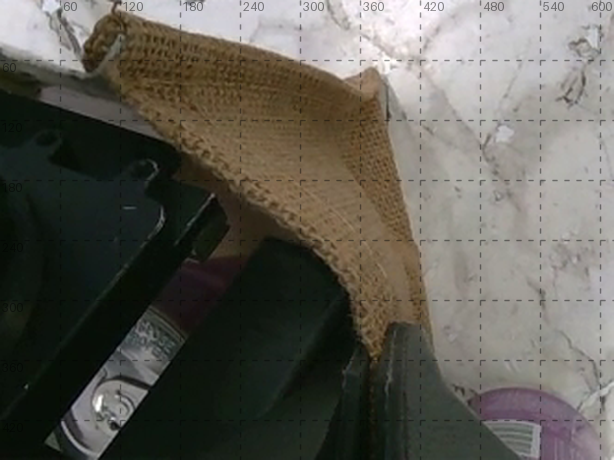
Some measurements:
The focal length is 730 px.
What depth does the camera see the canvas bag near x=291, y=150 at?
about 16.7 cm
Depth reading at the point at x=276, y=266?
about 13.2 cm
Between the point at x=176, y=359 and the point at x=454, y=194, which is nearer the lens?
the point at x=176, y=359
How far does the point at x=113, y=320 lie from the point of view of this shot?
about 11.2 cm
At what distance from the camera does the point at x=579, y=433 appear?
about 23.2 cm
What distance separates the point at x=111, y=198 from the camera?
about 12.0 cm
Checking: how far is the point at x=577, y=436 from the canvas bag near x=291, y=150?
about 14.1 cm
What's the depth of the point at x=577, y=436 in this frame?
about 22.9 cm
